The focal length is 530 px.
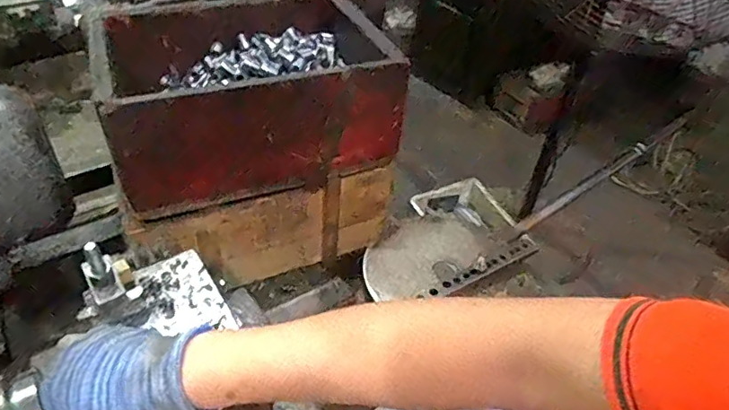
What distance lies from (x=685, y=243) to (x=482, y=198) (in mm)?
1464

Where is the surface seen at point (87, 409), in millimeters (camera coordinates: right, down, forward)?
(-176, 130, 332)

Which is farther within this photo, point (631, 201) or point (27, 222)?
point (631, 201)

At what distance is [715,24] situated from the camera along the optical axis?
2.01 metres

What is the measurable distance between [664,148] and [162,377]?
2.31 m

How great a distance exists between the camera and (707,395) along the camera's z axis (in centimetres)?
25.7

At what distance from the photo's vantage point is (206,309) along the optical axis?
501mm

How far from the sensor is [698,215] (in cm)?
198.8

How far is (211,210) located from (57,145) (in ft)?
1.90

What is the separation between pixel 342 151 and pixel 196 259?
0.23 meters

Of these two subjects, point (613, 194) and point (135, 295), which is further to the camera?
point (613, 194)

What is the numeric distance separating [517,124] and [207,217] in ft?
7.35

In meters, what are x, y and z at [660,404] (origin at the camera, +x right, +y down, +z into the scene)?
(0.141, 0.095, 0.263)

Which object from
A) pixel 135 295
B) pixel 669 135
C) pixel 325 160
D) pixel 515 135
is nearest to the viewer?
pixel 135 295

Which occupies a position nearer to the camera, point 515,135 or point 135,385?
point 135,385

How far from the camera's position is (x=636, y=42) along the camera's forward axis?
2.32 meters

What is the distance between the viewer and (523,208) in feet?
6.92

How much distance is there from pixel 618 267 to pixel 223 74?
1.76 metres

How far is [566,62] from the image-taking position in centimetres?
237.9

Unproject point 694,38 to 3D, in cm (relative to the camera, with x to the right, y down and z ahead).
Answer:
(127.8, -64.9, 212.7)

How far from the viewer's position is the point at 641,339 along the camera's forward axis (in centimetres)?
28.5

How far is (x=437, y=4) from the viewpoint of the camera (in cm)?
261.3

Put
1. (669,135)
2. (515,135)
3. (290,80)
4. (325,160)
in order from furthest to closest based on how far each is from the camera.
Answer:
(515,135) > (669,135) > (325,160) > (290,80)
